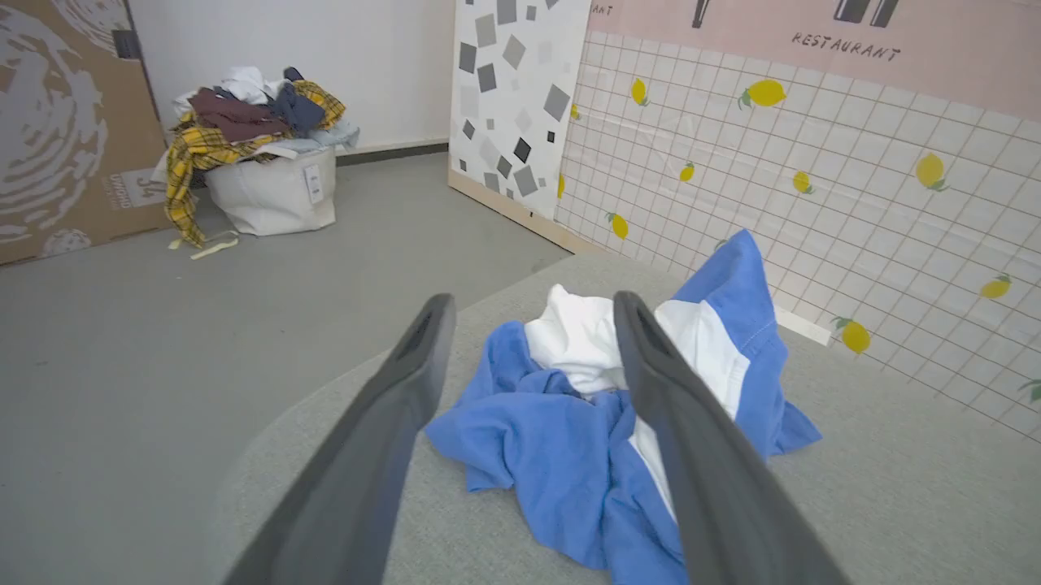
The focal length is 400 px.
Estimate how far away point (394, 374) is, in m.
0.08
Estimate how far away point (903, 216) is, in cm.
71.2
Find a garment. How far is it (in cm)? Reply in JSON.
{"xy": [244, 120], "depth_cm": 97.6}
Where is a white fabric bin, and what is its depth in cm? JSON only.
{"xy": [272, 196], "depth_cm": 111.3}
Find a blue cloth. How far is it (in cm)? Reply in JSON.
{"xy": [537, 441], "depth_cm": 25.7}
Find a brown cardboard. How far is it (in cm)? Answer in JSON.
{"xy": [81, 200], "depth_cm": 97.6}
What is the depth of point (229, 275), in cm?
101.1
